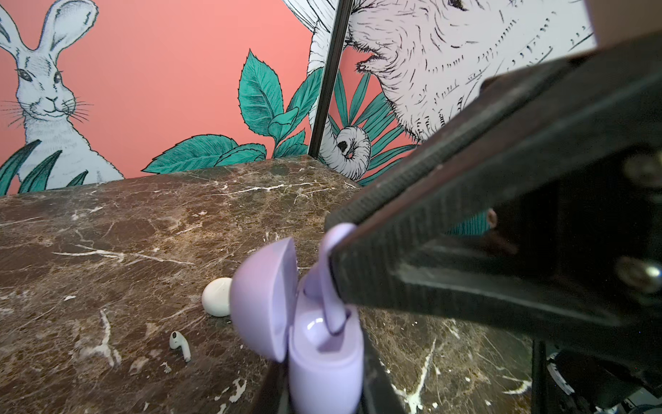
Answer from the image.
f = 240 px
Would you say pixel (505, 223) or pixel (200, 107) is farther from the camera? Reply in plain English. Answer: Of pixel (505, 223) and pixel (200, 107), the camera is farther from pixel (200, 107).
Would you say pixel (128, 45) or pixel (115, 386) is farther from the camera? Reply in plain English. Answer: Of pixel (128, 45) and pixel (115, 386), the camera is farther from pixel (128, 45).
Would you say pixel (160, 295) or pixel (520, 283) is farther from the camera? Reply in plain English. Answer: Of pixel (160, 295) and pixel (520, 283), the camera is farther from pixel (160, 295).
Please report the distance between the lens and pixel (546, 69). Reply in plain English. Answer: From where the picture was taken, pixel (546, 69) is about 6.4 centimeters away.
What's the distance between pixel (160, 295) and pixel (128, 45)? Reply in plain English. Answer: The Euclidean distance from pixel (160, 295) to pixel (128, 45) measures 43.2 centimeters.
I need the actual distance from pixel (520, 283) to pixel (546, 69), not the on-screen one. Reply in plain English. Answer: Taking depth into account, pixel (520, 283) and pixel (546, 69) are 5.3 centimeters apart.
Next, the distance between pixel (115, 386) and pixel (200, 107). Reply in plain English. Answer: The distance from pixel (115, 386) to pixel (200, 107) is 52.7 centimeters.
